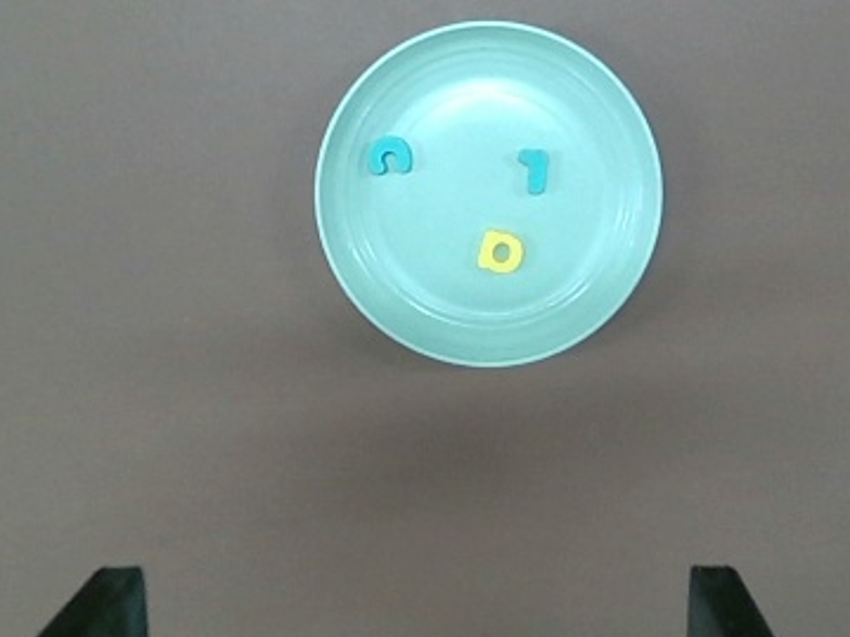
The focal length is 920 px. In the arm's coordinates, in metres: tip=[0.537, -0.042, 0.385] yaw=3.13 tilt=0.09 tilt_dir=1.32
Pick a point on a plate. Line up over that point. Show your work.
Plate: pixel (488, 164)
Spot straight below the gripper: (474, 231)
Gap right in the image ≈ 0.009 m
Gap up in the image ≈ 0.040 m
Image right, in the arm's axes = (cos(yaw), sin(yaw)) = (cos(3.13), sin(3.13)) = (-1.000, 0.012)
Image up, in the arm's axes = (-sin(yaw), cos(yaw)) = (-0.012, -1.000)
Move = gap right * image right + gap up * image up = 0.009 * (-1.000, 0.012) + 0.040 * (-0.012, -1.000) = (-0.009, -0.040) m
Target = tip + move = (0.537, -0.042) + (-0.009, -0.040) = (0.528, -0.082) m
Length of the move = sqrt((-0.009)^2 + (-0.040)^2) = 0.041 m
Lined up to begin with (within 0.02 m)? 0.041 >= 0.02, so no
